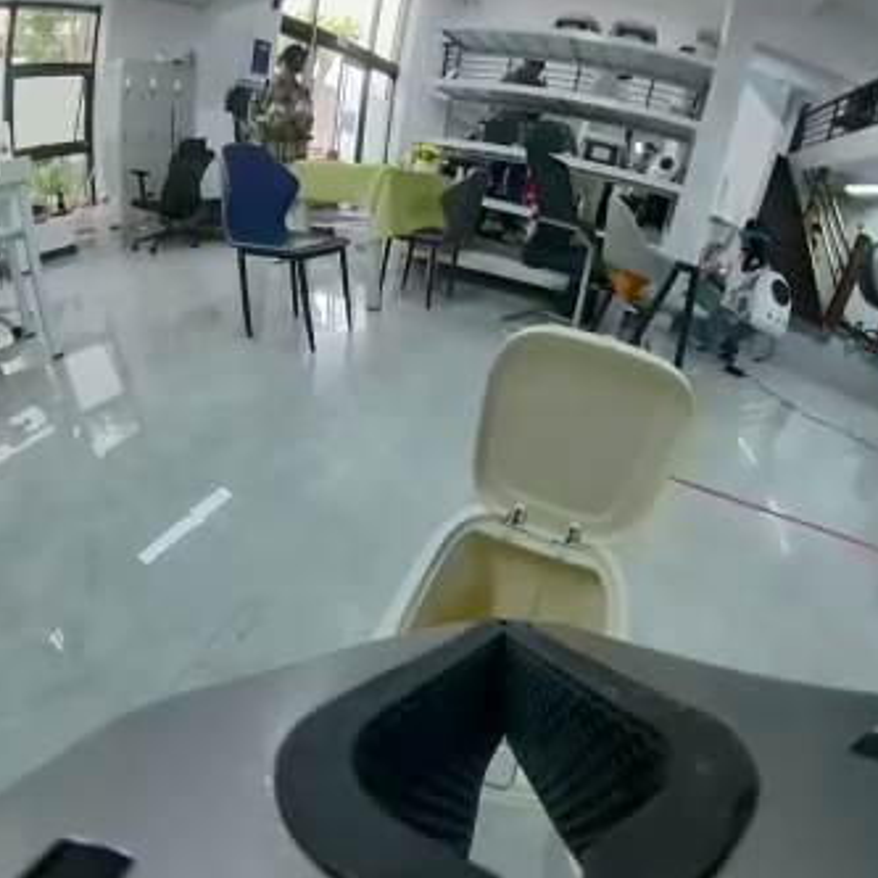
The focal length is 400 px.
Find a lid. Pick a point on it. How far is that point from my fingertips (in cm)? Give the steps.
Where the fingertips would meet: at (522, 618), depth ≈ 11.0 cm
Lid: at (581, 417), depth ≈ 35.0 cm
Forward = object depth - fingertip depth = 35.0 - 11.0 = 24.0 cm
Right of the fingertips ≈ 6.9 cm
Down from the fingertips ≈ -6.8 cm
Straight-line distance = sqrt(forward^2 + right^2 + down^2) = sqrt(24.0^2 + 6.9^2 + (-6.8)^2) = 25.9 cm
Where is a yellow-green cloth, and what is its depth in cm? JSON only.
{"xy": [399, 196], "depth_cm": 182.6}
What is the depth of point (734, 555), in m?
1.035
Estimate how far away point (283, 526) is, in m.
0.851
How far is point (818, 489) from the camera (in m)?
1.419
